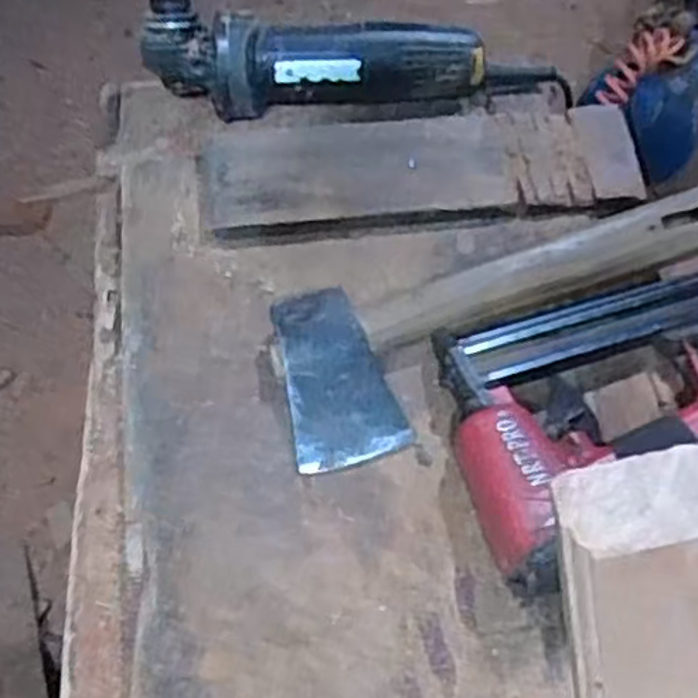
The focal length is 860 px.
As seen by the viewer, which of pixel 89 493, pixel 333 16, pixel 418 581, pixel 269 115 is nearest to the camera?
pixel 418 581

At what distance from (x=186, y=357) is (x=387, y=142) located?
22.3 cm

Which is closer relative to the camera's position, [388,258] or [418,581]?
[418,581]

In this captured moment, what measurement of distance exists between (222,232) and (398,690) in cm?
32.7

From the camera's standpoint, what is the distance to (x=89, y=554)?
52.1 centimetres

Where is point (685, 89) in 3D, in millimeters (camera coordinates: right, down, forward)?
(623, -478, 1598)

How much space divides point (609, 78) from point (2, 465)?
3.936 feet

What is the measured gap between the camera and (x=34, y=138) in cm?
196.4

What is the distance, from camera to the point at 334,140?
64.1 centimetres

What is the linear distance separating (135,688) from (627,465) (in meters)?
0.293

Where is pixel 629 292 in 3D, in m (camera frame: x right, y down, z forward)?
(0.187, -0.038, 0.570)

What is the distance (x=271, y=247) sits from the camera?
24.01 inches

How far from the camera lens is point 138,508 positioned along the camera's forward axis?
517 mm

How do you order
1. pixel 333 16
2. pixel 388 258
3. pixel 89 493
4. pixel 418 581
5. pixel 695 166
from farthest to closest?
pixel 333 16
pixel 695 166
pixel 388 258
pixel 89 493
pixel 418 581

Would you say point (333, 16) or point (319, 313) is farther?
point (333, 16)

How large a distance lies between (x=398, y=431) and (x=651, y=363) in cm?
17.7

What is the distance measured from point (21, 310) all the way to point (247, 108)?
1.120 meters

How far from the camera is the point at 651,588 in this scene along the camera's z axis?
33.4 centimetres

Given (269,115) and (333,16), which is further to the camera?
(333,16)

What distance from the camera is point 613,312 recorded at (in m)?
0.561

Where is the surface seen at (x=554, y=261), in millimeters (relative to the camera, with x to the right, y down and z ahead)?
(136, -58, 571)

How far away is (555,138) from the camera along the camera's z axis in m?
0.650

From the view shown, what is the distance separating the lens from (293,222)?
2.012 feet
